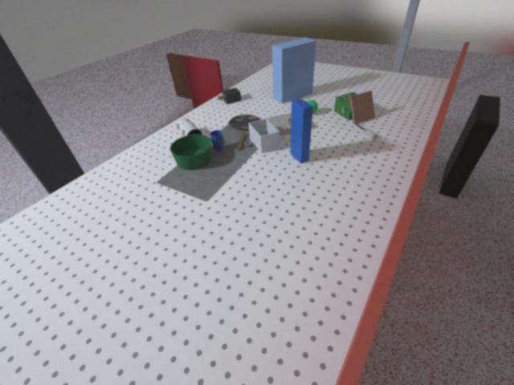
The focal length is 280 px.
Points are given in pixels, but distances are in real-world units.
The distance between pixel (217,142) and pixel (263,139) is 17.4 cm.
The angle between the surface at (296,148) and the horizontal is 90°.
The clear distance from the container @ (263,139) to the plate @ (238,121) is 6.4 cm.
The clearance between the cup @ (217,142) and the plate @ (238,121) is 12.6 cm.
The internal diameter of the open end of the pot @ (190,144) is 14.3 cm.
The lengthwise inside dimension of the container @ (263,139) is 10.8 cm.
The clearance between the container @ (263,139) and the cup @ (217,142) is 11.0 cm.
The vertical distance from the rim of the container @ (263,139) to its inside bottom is 6.7 cm.
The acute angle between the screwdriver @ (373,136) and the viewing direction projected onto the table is 19°.
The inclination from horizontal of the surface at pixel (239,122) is 2°.
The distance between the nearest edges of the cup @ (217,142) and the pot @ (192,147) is 1.0 cm.
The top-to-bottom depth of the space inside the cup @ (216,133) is 6.3 cm.
